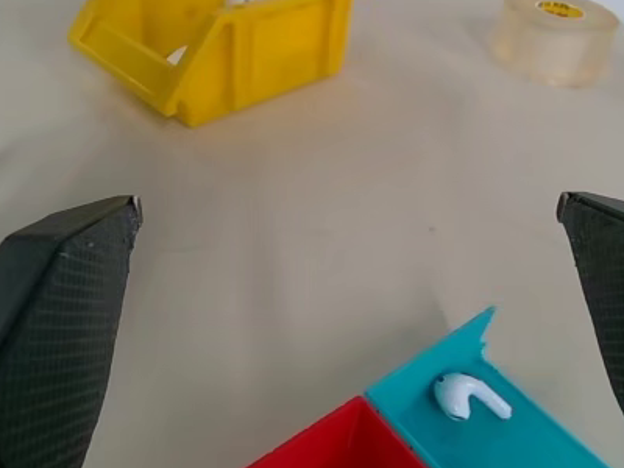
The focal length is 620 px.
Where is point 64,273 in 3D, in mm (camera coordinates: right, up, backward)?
(-29, -5, -74)

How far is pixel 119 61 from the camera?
401 mm

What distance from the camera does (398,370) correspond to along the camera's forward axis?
216mm

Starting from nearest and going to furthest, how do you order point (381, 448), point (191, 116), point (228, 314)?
point (381, 448) < point (228, 314) < point (191, 116)

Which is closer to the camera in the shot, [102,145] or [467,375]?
[467,375]

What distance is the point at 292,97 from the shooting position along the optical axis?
45.1 centimetres

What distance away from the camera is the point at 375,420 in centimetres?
20.1

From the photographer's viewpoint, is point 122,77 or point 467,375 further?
point 122,77

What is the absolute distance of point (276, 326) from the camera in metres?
0.283

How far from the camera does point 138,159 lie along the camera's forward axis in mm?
376

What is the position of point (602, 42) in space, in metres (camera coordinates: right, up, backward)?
(0.230, 0.151, -0.472)

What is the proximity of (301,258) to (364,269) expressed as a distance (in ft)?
0.107

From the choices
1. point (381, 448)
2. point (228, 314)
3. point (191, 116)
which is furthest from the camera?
point (191, 116)

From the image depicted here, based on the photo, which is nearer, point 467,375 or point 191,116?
point 467,375

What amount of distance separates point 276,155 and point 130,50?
0.388 ft

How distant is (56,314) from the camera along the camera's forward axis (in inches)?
2.82

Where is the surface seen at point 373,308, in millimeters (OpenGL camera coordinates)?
(29, -35, -296)

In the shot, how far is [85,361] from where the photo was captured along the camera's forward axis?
0.079m

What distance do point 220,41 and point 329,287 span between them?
0.554 feet

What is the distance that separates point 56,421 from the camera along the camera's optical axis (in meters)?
0.072

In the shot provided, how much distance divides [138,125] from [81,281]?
34.5 centimetres

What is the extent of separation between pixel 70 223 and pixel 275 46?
341mm

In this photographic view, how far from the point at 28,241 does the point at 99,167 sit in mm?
309
